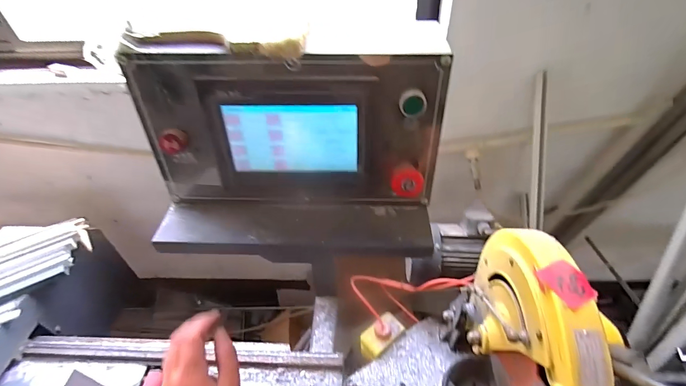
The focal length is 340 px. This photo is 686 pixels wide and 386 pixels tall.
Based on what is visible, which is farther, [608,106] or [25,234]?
[25,234]

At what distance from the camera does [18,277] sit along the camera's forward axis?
2.829ft

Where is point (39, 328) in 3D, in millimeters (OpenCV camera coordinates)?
(-747, 334, 858)

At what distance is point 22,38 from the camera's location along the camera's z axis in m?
0.830

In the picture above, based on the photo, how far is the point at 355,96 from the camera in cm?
37.3

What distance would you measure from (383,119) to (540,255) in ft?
0.888

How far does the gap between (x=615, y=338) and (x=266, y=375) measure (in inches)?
26.27

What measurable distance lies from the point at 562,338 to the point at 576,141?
766mm

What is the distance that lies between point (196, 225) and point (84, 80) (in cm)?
69.1

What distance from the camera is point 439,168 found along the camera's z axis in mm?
1080

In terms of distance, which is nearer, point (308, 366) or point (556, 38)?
point (308, 366)

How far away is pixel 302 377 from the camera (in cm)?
76.6

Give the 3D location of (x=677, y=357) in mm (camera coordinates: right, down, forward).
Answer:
(768, 375, 754)

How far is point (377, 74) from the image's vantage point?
36.1 cm

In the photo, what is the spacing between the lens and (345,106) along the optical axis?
0.384m

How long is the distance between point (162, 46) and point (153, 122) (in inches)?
3.64

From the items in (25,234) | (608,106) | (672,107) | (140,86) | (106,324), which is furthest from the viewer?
(106,324)

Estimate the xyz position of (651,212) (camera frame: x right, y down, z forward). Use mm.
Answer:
(1153, 71, 1225)

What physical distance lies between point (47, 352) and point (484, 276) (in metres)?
1.001

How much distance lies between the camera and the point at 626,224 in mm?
1332

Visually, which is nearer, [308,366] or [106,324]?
[308,366]

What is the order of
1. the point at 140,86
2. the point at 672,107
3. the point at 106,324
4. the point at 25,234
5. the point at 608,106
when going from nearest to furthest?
the point at 140,86 < the point at 672,107 < the point at 608,106 < the point at 25,234 < the point at 106,324

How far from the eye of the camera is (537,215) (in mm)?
853
